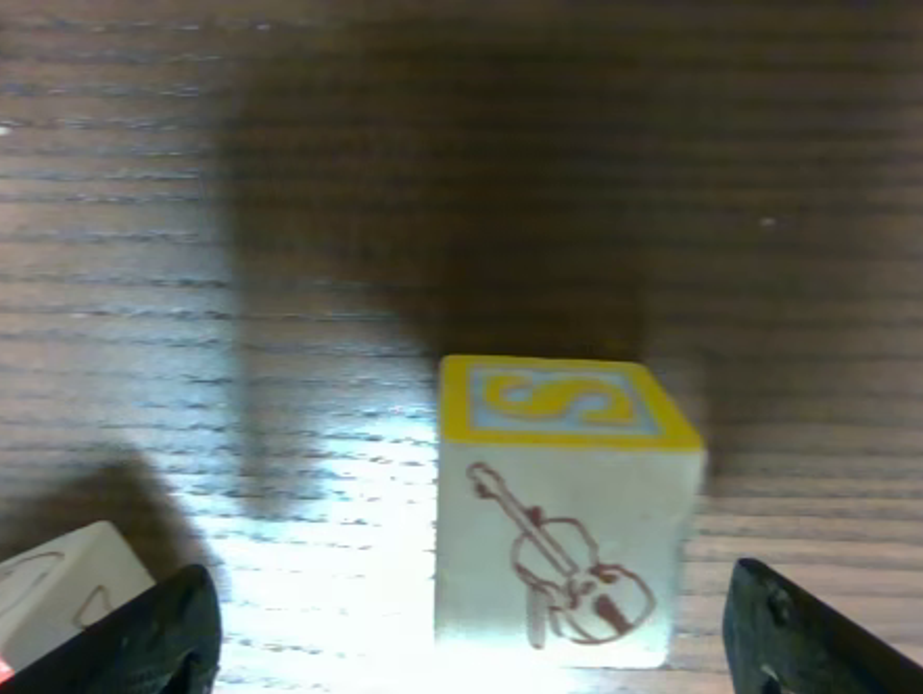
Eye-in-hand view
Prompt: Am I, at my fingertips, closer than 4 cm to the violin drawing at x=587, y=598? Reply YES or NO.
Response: YES

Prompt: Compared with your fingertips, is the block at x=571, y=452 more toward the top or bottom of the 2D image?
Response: top

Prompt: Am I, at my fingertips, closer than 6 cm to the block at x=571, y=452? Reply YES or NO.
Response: YES

